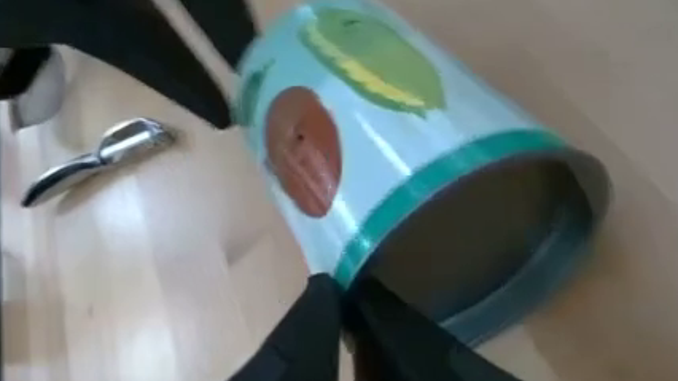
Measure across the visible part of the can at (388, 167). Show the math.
Real size ≈ 10.0 cm
Edge pixels: (241, 61), (555, 288)
Size in pixels = √((555 - 241)² + (288 - 61)²) = 387 px
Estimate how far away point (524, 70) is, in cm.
15.6
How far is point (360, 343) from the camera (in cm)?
9.2
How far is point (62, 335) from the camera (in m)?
0.312
